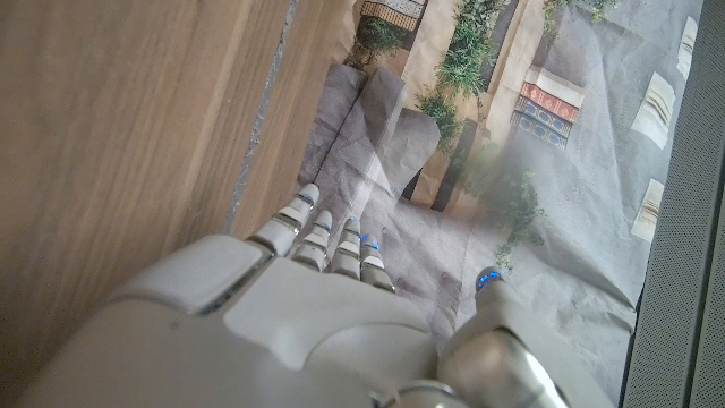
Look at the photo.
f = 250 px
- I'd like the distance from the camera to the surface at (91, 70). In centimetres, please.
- 9.6 centimetres
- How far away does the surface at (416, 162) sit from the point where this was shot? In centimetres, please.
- 54.4 centimetres
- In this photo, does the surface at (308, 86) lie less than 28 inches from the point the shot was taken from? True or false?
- true
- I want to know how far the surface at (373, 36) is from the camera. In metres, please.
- 0.527 metres
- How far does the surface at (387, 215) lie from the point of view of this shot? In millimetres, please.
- 540 millimetres
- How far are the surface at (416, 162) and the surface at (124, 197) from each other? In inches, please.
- 19.1 inches
